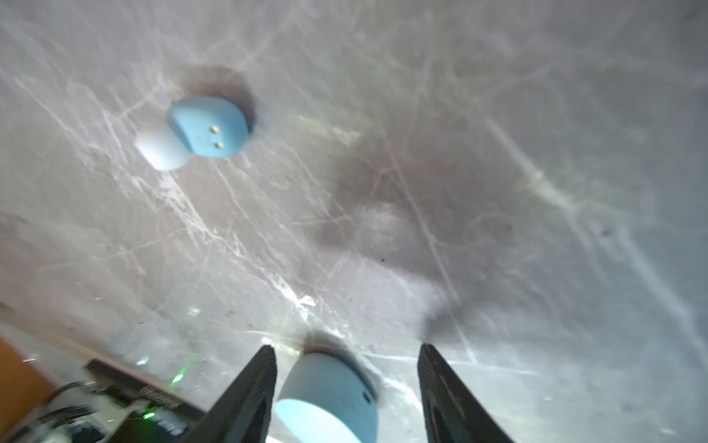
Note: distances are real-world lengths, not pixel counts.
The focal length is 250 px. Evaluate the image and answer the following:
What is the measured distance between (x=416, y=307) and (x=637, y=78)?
7.8 centimetres

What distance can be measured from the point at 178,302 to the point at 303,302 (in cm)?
8.9

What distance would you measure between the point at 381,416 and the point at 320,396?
59 millimetres

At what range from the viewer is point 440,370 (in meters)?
0.08

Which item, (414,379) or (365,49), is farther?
(414,379)

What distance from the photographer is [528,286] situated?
7.7 centimetres

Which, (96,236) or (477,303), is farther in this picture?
(96,236)

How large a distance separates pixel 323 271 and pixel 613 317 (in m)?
0.09

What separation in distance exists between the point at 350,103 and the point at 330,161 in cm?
1.7

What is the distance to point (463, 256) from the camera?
7.8cm

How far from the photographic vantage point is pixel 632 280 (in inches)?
2.67

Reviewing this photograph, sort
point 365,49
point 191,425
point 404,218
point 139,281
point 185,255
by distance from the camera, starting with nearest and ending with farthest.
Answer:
1. point 365,49
2. point 404,218
3. point 185,255
4. point 139,281
5. point 191,425

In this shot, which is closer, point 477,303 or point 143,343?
point 477,303

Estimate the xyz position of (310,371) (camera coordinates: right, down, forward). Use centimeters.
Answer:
(-2.1, 6.7, 12.1)

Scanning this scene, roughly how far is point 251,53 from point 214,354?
18.1cm

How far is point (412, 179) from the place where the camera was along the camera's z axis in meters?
0.07

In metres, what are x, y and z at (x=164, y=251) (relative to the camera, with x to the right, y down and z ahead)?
(-0.095, 0.014, 0.123)

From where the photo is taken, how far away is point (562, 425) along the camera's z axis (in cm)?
10.7

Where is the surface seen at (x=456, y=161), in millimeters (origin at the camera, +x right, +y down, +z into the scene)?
(26, -14, 64)

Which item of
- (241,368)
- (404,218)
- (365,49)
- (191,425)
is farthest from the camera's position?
(191,425)

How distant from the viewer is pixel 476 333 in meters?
0.09

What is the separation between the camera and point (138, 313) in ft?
0.57

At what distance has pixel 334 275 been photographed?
0.10 meters
